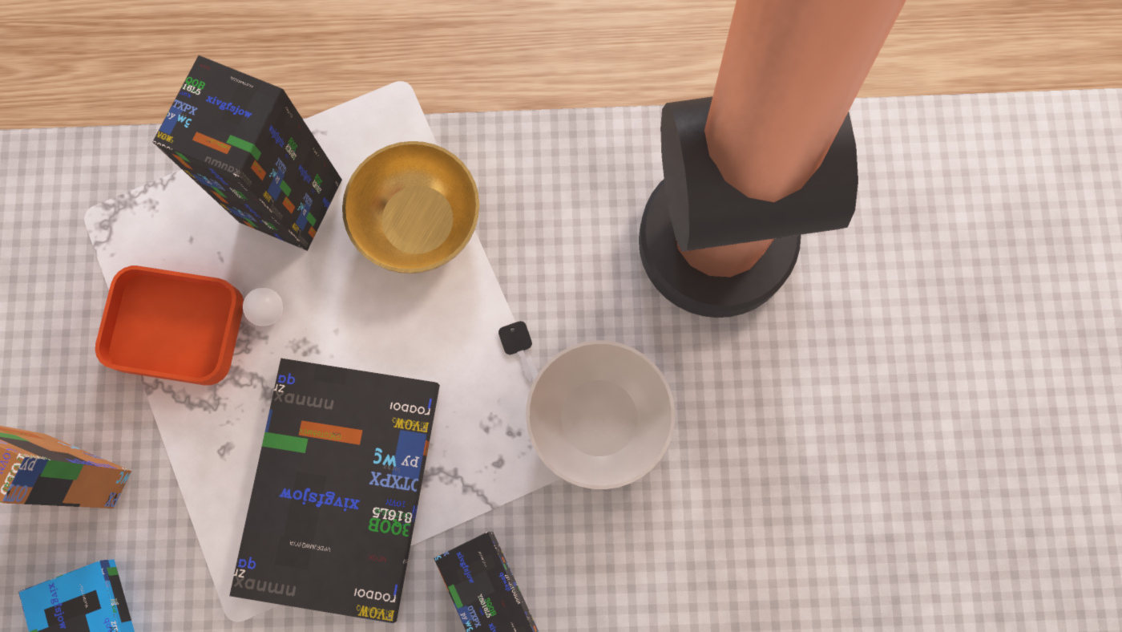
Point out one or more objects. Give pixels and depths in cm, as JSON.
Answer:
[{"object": "box", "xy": [249, 151], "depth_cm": 72.9}, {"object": "book", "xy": [336, 491], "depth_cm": 85.8}]

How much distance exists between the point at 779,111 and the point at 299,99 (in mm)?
1506

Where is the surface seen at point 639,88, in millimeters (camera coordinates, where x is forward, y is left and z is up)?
(1909, -146, 426)

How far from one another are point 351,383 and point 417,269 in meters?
0.11

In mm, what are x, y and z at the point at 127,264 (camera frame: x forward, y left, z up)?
(918, 391, 47)

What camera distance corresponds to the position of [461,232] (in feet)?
2.97

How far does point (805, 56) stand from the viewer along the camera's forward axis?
509 mm

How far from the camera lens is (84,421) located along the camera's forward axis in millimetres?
890

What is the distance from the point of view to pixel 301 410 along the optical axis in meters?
0.87

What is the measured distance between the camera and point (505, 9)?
1.95m

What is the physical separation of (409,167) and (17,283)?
1.207ft

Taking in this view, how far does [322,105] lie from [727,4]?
790 mm

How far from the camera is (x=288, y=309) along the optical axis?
35.73 inches

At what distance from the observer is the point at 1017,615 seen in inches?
33.41

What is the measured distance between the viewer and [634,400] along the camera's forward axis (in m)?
0.88

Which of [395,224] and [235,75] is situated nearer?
[235,75]

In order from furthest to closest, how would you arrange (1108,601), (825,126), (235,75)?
(1108,601)
(235,75)
(825,126)

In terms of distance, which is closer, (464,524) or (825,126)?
(825,126)
